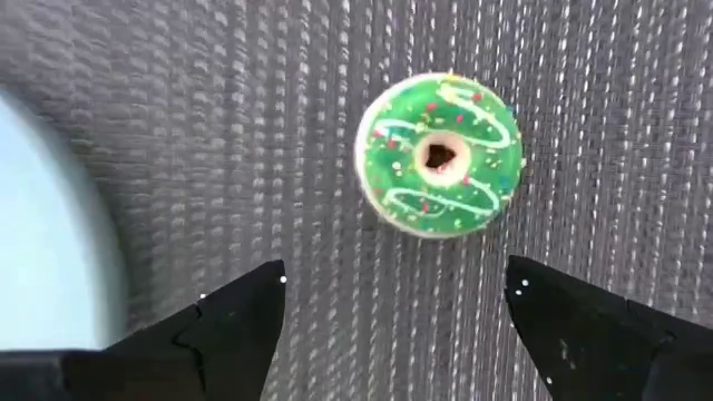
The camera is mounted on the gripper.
How distant is the green donut from the gripper fingertips? (Unit: cm)
3.9 centimetres
